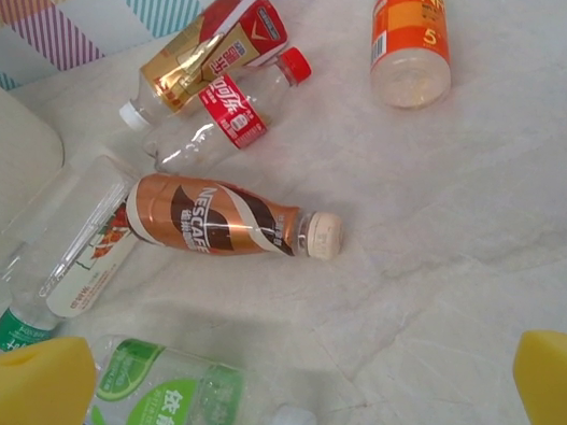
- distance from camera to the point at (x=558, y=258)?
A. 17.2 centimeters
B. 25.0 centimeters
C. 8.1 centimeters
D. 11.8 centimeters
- B.
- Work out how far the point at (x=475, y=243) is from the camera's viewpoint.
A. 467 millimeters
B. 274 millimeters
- B.
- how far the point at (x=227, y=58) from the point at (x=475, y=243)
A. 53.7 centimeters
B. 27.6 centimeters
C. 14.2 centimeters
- B.
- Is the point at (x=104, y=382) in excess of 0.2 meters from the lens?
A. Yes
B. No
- A.
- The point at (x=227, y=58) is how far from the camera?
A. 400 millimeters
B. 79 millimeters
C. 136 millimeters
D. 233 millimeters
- A.
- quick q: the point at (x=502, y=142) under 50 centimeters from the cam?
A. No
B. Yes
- B.
